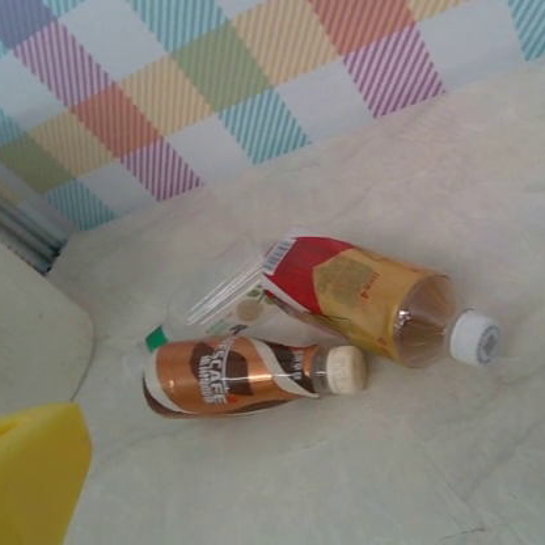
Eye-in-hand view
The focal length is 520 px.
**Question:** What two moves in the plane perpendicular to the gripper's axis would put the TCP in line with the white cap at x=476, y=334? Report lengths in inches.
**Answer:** right by 3.1, down by 4.3

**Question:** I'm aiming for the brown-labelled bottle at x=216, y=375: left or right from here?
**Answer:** left

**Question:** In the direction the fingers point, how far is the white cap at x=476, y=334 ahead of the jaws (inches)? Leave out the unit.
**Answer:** 6.6

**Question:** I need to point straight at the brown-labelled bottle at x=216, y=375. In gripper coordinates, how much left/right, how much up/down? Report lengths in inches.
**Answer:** left by 3.3, down by 6.9

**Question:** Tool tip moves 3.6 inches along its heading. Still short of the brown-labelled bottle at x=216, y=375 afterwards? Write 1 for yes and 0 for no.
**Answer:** 1

